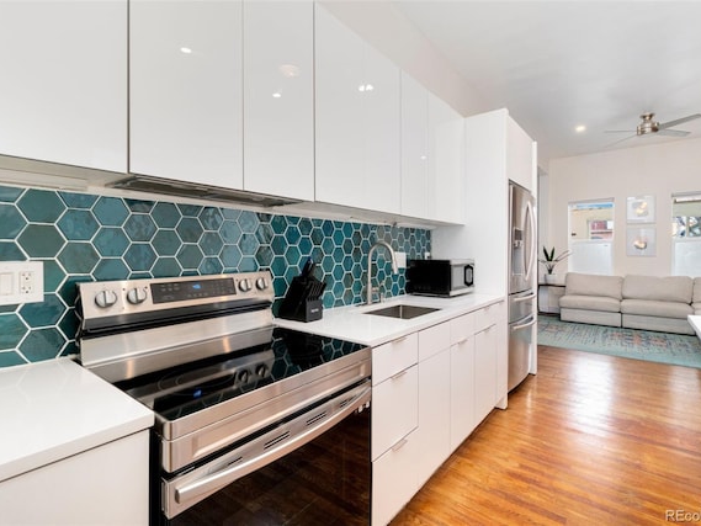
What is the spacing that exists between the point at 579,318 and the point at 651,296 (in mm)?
1022

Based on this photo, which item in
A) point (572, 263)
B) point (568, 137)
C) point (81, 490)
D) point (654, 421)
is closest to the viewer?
point (81, 490)

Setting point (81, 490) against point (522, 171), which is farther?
point (522, 171)

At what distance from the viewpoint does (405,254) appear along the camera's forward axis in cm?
273

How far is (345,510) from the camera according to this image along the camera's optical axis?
127cm

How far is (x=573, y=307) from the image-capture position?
5.83 m

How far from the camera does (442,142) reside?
2.56 metres

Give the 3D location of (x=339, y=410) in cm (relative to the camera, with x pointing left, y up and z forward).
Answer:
(4, -50, 121)

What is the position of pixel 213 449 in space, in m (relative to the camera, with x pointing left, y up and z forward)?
(0.32, -0.44, 0.84)

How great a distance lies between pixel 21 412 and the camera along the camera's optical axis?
2.54 ft

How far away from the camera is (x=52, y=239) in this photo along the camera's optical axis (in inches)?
43.8

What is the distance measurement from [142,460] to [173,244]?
2.73ft

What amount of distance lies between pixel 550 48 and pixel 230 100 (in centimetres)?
321

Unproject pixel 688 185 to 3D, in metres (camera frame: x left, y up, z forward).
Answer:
(-5.31, 1.22, 5.64)

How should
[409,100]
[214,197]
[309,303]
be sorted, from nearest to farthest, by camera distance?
[214,197] < [309,303] < [409,100]

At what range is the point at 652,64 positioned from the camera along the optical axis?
340 centimetres

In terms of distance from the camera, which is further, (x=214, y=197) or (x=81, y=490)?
(x=214, y=197)

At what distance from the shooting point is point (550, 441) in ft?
7.55

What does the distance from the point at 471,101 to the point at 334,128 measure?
9.42 ft

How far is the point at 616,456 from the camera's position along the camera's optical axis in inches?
84.4

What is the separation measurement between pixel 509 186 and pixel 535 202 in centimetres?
90

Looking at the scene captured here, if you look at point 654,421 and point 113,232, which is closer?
point 113,232

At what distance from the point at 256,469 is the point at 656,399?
345 cm
